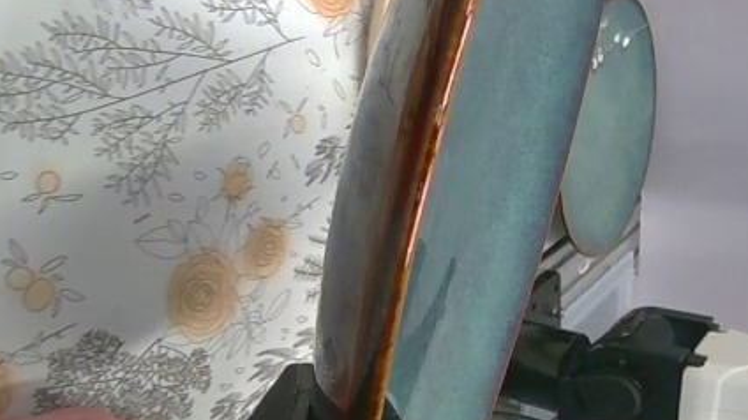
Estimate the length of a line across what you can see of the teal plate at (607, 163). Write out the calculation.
Physical size ~ 21.1 cm
Edge pixels: (586, 254), (643, 11)
Apparent size = sqrt((643 - 586)**2 + (254 - 11)**2) = 250 px
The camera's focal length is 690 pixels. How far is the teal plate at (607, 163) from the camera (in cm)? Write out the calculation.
Distance = focal length * physical size / apparent size = 690 * 21.1 / 250 = 58.2 cm
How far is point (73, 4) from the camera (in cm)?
24.9
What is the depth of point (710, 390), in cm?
41.4
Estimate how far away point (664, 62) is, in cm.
63.6
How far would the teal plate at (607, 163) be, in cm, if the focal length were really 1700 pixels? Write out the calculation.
Distance = focal length * physical size / apparent size = 1700 * 21.1 / 250 = 143.5 cm
